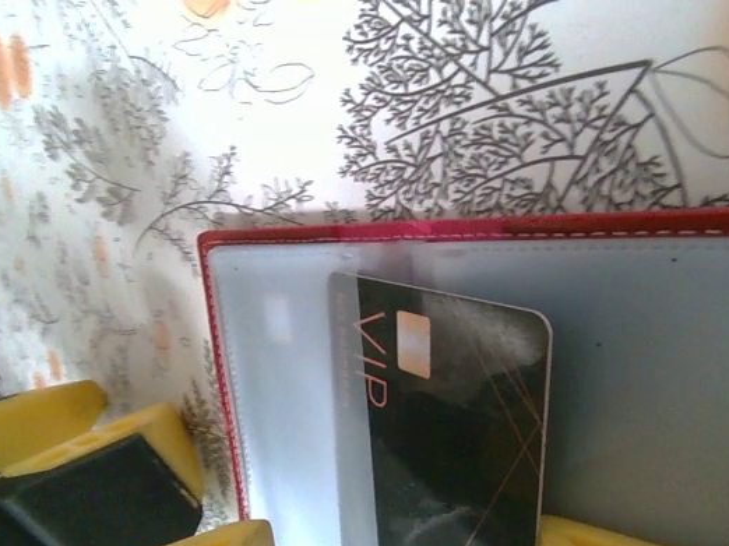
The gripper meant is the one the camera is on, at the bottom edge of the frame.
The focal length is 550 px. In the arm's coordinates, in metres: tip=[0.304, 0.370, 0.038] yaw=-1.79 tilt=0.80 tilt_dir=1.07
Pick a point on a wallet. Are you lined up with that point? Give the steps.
Wallet: pixel (694, 363)
Going straight down, the gripper lands at: (442, 514)
Gap right in the picture ≈ 0.038 m
Gap up in the picture ≈ 0.035 m
Picture right, in the arm's axes = (cos(yaw), sin(yaw)) = (cos(-1.79), sin(-1.79)) = (-0.217, -0.976)
Picture up, in the arm's axes = (-sin(yaw), cos(yaw)) = (0.976, -0.217)
Move = gap right × picture right + gap up × picture up = 0.038 × (-0.217, -0.976) + 0.035 × (0.976, -0.217) = (0.026, -0.045) m
New position = tip + move = (0.304, 0.370) + (0.026, -0.045) = (0.330, 0.325) m
Length of the move = √(0.026² + (-0.045)²) = 0.052 m
Lined up (within 0.02 m)? 0.052 ≥ 0.02, so no
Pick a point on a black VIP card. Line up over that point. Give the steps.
Black VIP card: pixel (457, 447)
Going straight down, the gripper lands at: (442, 514)
Gap right in the picture ≈ 0.004 m
Gap up in the picture ≈ 0.014 m
Picture right, in the arm's axes = (cos(yaw), sin(yaw)) = (cos(-1.79), sin(-1.79)) = (-0.217, -0.976)
Picture up, in the arm's axes = (-sin(yaw), cos(yaw)) = (0.976, -0.217)
Move = gap right × picture right + gap up × picture up = 0.004 × (-0.217, -0.976) + 0.014 × (0.976, -0.217) = (0.013, -0.007) m
New position = tip + move = (0.304, 0.370) + (0.013, -0.007) = (0.317, 0.363) m
Length of the move = √(0.013² + (-0.007)²) = 0.015 m
Lined up already (within 0.02 m)? 0.015 < 0.02, so yes
